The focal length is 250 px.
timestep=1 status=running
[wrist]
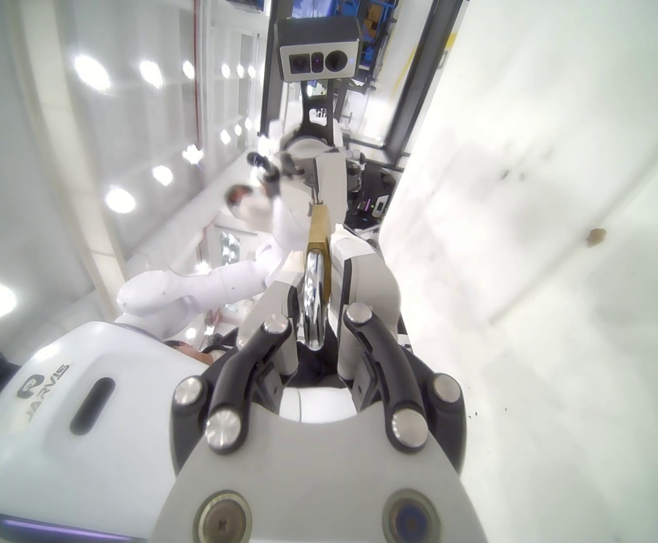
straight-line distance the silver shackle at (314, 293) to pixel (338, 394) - 14.4 inches
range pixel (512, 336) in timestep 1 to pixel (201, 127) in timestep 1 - 235.7 inches
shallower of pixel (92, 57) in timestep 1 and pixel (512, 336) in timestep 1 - Pixel (512, 336) in timestep 1
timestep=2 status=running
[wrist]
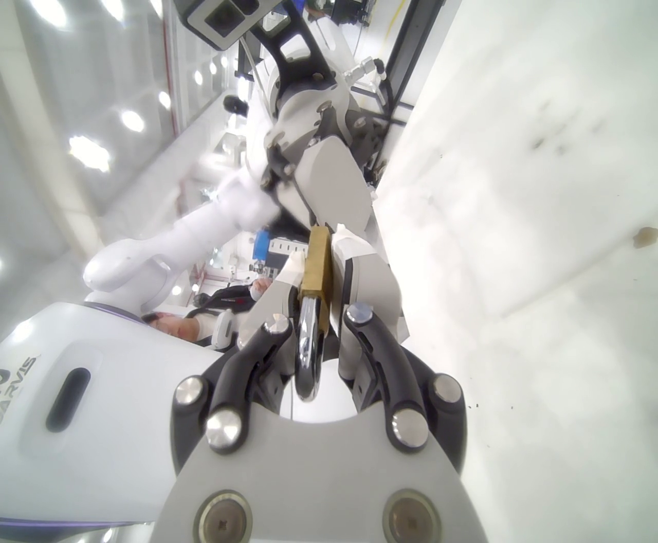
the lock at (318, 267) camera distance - 4.0 inches
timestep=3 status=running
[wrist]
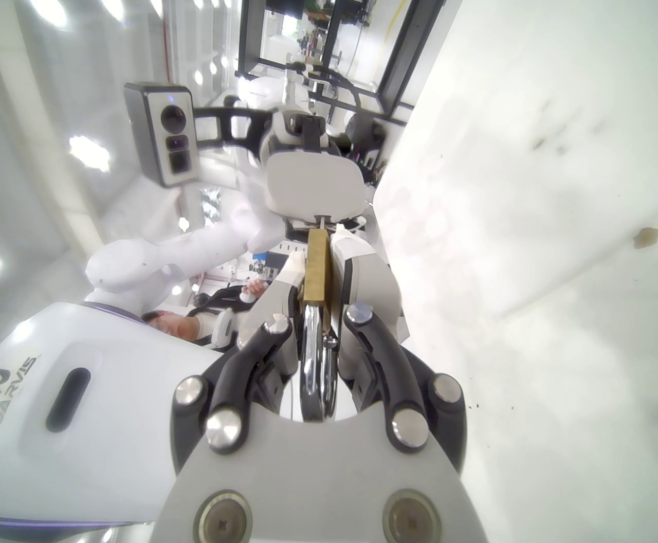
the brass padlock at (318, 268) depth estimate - 3.8 inches
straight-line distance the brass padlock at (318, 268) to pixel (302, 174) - 2.9 inches
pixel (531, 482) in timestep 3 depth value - 6.3 inches
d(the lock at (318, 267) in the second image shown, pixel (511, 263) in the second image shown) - 7.7 inches
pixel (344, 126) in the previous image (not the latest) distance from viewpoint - 6.1 inches
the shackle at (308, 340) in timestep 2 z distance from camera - 3.4 inches
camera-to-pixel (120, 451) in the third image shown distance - 9.9 inches
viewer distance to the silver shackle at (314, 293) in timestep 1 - 4.5 inches
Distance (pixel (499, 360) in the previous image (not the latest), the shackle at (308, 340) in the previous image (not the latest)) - 8.1 inches
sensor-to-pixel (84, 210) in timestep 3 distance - 131.3 inches
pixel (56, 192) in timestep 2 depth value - 121.7 inches
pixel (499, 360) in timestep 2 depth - 8.1 inches
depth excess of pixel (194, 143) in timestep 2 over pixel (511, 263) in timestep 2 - 185.0 inches
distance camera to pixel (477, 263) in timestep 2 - 9.8 inches
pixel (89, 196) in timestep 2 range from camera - 138.2 inches
